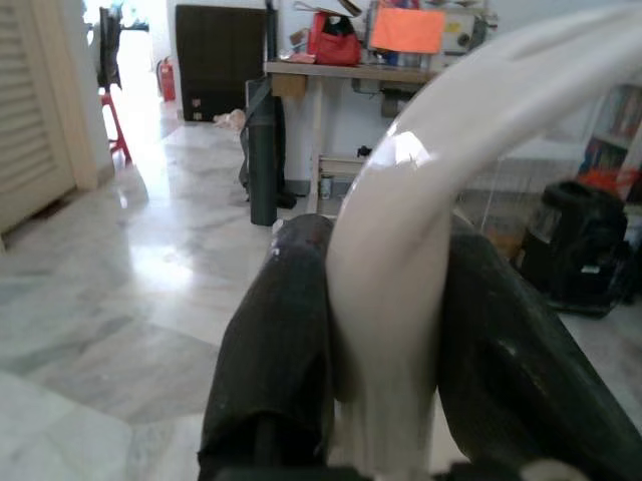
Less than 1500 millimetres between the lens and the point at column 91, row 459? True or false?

True.

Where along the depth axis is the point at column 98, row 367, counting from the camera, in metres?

About 1.050 metres.

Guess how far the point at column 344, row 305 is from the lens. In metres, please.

About 0.066 metres.

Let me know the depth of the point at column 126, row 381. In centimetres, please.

About 101.2 centimetres.

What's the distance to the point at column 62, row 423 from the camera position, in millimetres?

About 907 millimetres.

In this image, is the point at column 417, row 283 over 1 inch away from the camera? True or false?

True.

